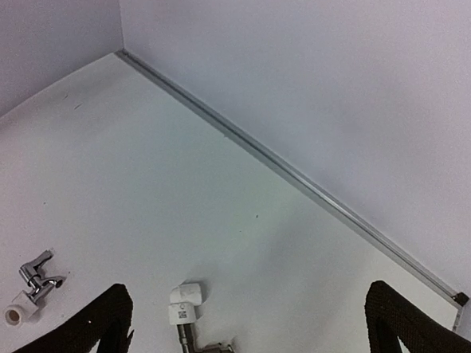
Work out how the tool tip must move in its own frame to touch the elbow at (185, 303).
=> 95 millimetres left, then 257 millimetres down, then 168 millimetres forward.
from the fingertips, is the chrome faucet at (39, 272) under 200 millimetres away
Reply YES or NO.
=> NO.
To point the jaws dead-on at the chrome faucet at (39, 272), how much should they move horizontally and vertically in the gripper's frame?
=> 345 millimetres left, then 222 millimetres down.
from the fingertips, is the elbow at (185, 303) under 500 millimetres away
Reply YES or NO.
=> YES.
